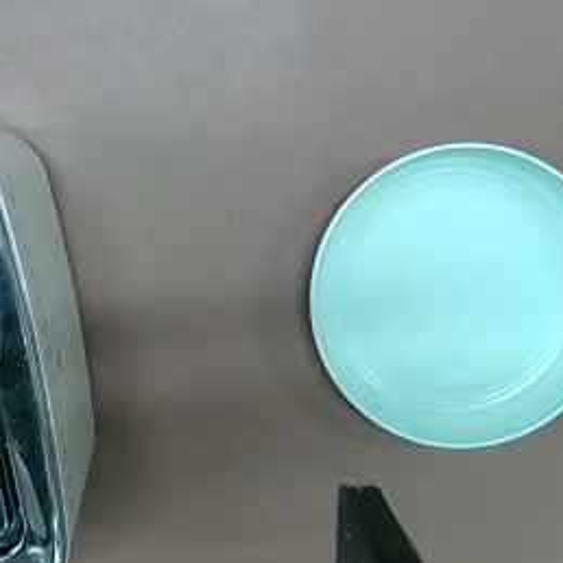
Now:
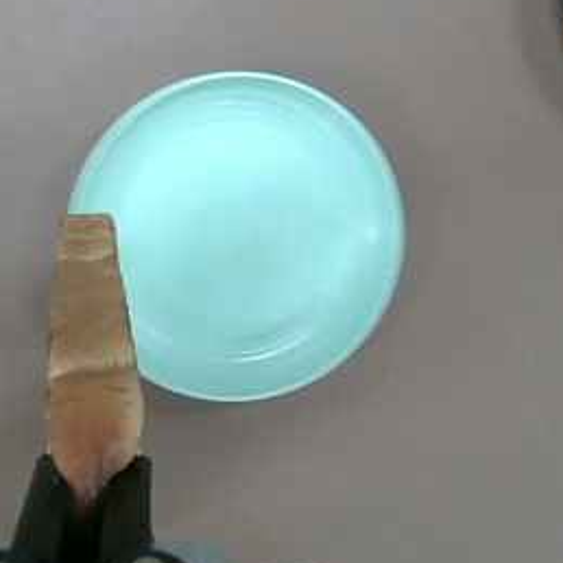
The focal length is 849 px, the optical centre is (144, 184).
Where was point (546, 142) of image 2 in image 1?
out of view
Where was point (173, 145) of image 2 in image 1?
[426, 195]
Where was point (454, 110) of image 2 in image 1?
out of view
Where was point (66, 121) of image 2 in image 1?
[336, 147]
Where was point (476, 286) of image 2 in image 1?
out of view
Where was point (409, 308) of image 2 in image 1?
out of view
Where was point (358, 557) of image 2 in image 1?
out of view
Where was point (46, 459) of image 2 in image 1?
on the gripper
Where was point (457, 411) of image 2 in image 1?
out of view
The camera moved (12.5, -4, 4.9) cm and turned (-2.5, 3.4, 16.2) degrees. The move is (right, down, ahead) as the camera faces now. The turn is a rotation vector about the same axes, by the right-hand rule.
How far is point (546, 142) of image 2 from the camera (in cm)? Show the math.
In image 1: out of view, so can't triangulate
Estimated depth ≈ 53.1 cm
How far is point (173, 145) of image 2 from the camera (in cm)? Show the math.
In image 1: (426, 195)
Lens distortion: small
Without the rotation = (426, 195) rotated by (2.5, -3.4, -16.2) degrees = (359, 88)
Disparity in x = 359 − 173 = 186 px
Pixels from centre = 359 − 144 = 215 px
Depth = (focal length × move right − pixels from centre × move ahead) ÷ disparity = (849 × 12.5 − 215 × 4.9) ÷ 186 = (10612.5 − 1053.5) ÷ 186 = 9559 ÷ 186 = 51.4 cm
